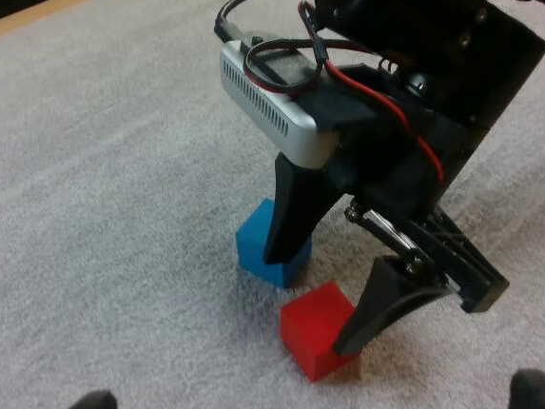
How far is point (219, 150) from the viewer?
0.495 meters

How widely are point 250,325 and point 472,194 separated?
0.191 metres

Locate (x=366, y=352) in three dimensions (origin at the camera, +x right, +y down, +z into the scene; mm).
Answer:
(58, 92, 357)

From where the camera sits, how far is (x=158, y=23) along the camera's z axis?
0.656m

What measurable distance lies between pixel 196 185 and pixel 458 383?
0.250m

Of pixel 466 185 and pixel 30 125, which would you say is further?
pixel 30 125

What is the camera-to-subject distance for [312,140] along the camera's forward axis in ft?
0.825

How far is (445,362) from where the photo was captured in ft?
1.127

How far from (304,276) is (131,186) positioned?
0.563 ft

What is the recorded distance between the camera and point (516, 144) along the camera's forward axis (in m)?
0.458

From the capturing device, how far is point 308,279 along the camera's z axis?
399mm

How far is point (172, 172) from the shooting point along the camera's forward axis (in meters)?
0.485

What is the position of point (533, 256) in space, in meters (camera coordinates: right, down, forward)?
(0.173, 0.035, 0.386)

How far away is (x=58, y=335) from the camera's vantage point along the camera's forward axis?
393 millimetres

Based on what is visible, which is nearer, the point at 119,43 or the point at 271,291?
the point at 271,291

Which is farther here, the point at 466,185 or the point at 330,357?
the point at 466,185

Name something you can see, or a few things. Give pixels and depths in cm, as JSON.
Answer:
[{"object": "blue cube", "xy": [253, 245], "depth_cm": 39.9}]

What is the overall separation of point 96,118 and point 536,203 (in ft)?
1.264
